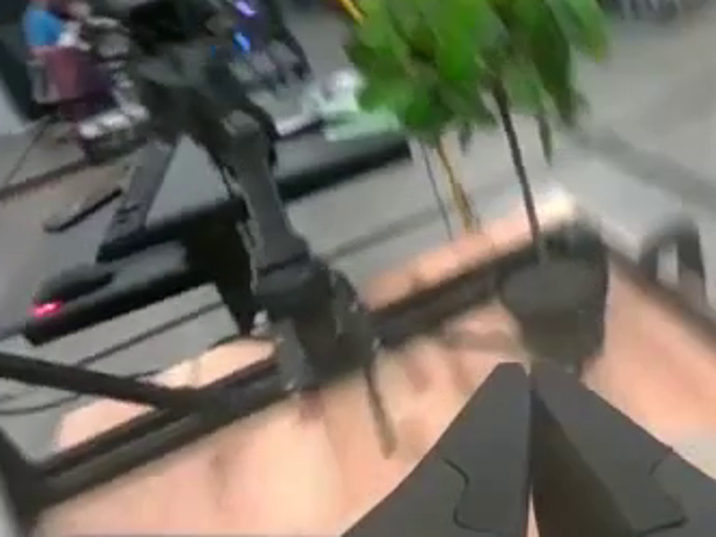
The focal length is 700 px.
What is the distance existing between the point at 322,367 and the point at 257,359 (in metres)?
0.118

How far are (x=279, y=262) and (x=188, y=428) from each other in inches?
8.86

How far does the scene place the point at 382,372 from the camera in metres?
0.826

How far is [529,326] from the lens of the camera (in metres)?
0.679

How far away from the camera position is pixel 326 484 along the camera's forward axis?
0.704m

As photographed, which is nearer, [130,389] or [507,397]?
[507,397]

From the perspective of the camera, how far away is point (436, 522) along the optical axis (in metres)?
0.060

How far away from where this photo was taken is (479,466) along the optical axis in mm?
70

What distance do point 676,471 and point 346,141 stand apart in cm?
107.3

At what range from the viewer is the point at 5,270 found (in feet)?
12.657

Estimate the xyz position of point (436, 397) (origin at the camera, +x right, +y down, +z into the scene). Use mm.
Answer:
(87, 139, 753)

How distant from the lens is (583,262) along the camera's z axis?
2.316 feet

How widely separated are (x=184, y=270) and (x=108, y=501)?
0.433m

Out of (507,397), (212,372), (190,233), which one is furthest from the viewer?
(190,233)

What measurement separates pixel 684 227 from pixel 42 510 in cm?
79.7

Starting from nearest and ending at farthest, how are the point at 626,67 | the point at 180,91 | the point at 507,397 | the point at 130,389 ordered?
the point at 507,397, the point at 180,91, the point at 130,389, the point at 626,67

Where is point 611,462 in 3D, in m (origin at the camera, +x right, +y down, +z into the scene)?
(0.026, 0.020, 0.069)

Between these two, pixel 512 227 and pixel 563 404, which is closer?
pixel 563 404

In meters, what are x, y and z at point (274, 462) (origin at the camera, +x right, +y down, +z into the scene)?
(-0.083, 0.205, 0.763)

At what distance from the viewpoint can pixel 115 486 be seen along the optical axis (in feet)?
2.726

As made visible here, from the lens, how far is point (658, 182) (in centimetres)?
267.2

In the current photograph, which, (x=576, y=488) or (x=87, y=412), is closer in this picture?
(x=576, y=488)

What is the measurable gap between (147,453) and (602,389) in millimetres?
516
